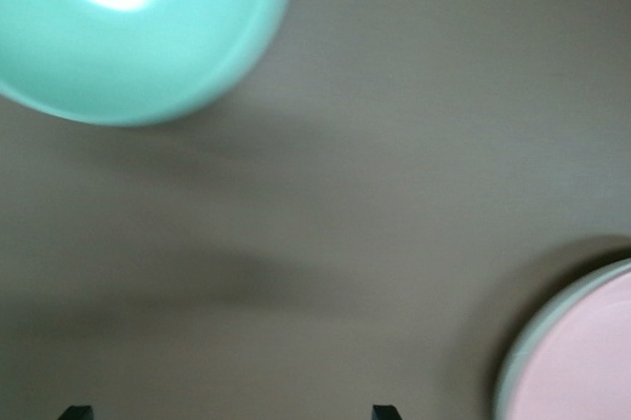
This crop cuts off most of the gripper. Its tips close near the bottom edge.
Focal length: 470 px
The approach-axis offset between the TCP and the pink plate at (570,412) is 16.8 centimeters.
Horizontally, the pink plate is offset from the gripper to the right.
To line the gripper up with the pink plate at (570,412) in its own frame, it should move 23.3 centimeters right and 7.9 centimeters down.
